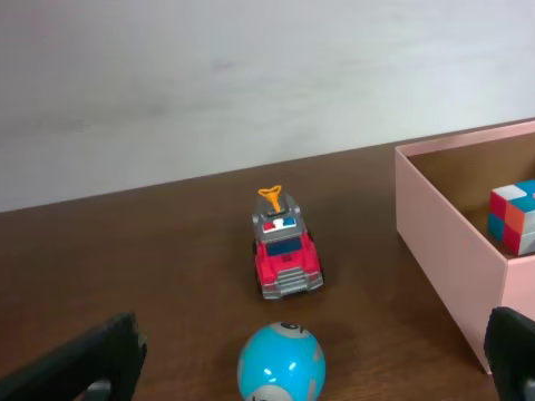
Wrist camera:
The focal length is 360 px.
After giving the photo a quarter turn to the right, is the gripper below or above the cube at (531, 209)? -> Above.
If a horizontal line swept up the image from its bottom edge, which would it touch first, the blue ball or the cube at (531, 209)? -> The blue ball.
If you faced the camera, which of your ears, left or right, would be nearer to the cube at (531, 209)? -> Left.
If objects were handed over in order from the top of the image to the bottom, which of the toy truck or the blue ball would be handed over last? -> The blue ball.
If the gripper traveled in a straight line from the camera to each object, which trip would be longer, the blue ball or the cube at (531, 209)? -> The cube.
